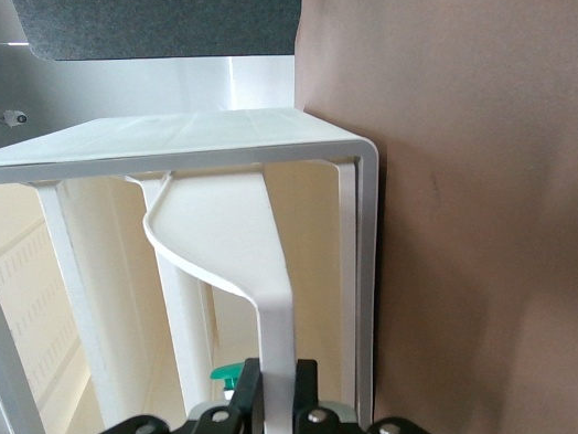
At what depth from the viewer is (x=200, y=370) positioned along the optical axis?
0.325m

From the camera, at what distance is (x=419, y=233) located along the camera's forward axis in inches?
9.82

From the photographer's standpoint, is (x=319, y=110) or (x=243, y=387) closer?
(x=243, y=387)

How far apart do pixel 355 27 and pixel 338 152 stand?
126 mm

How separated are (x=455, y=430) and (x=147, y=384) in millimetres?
322

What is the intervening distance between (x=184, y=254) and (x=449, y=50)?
0.153 meters

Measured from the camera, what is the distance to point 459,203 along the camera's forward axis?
200 millimetres

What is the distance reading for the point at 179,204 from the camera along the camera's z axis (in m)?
0.220

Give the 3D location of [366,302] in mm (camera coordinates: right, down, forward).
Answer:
(61, 67, 331)

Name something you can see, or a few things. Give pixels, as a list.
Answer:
- green cap [226, 372]

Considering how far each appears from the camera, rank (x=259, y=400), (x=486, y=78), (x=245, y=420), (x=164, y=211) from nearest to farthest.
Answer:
(x=245, y=420), (x=259, y=400), (x=486, y=78), (x=164, y=211)

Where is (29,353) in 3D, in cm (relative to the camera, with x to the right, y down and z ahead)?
(-20.8, 11.0, 34.3)

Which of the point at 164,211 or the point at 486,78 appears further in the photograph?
the point at 164,211

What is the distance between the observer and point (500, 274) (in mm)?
169

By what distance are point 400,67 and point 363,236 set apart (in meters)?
0.118

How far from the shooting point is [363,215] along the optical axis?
0.308 meters

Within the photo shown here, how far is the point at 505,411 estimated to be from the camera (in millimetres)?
169

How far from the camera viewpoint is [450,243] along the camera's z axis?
0.211 meters
